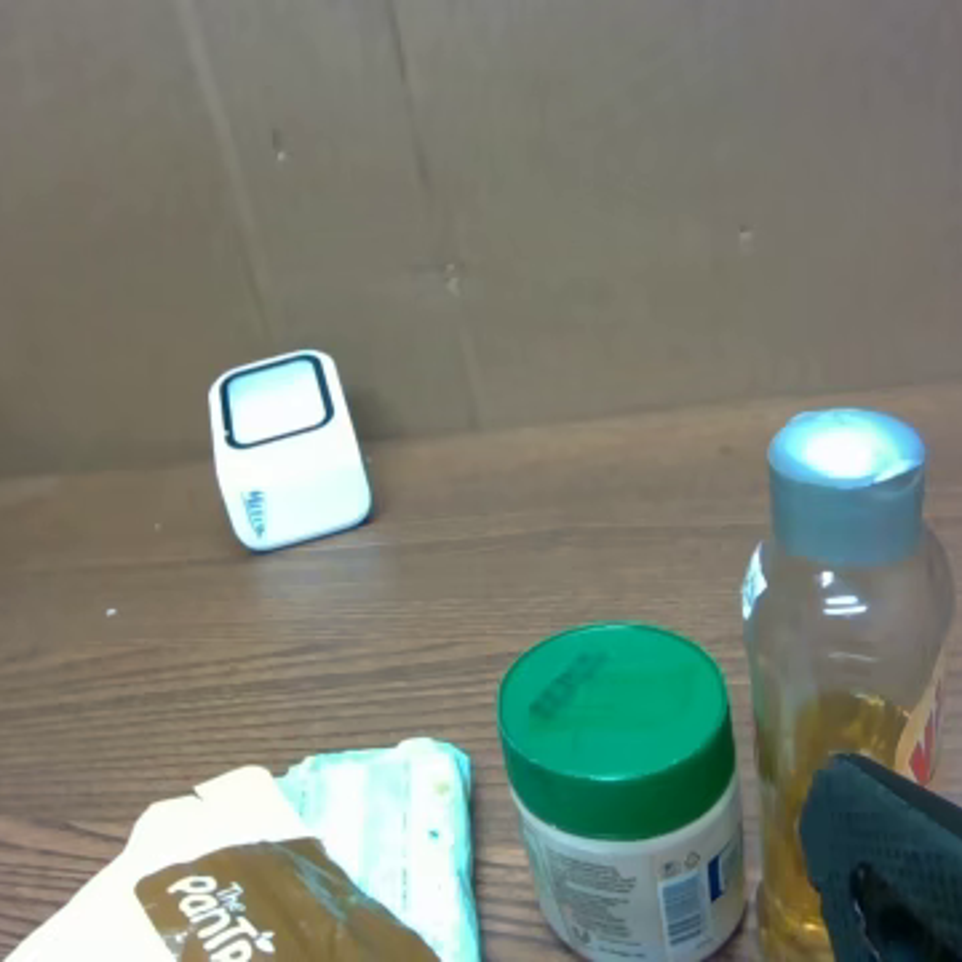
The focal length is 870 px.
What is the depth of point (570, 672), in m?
0.26
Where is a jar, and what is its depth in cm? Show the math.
Location: (610, 704)
Endpoints: (519, 811), (736, 780)
Span in pixels = √((736 - 519)² + (811 - 780)²) = 219 px
Real span ≈ 5.9 cm
Distance from the camera = focal length · real span / span in pixels = 870 · 5.9 / 219 = 23.4 cm
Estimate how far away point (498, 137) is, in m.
0.55
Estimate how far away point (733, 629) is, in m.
0.38
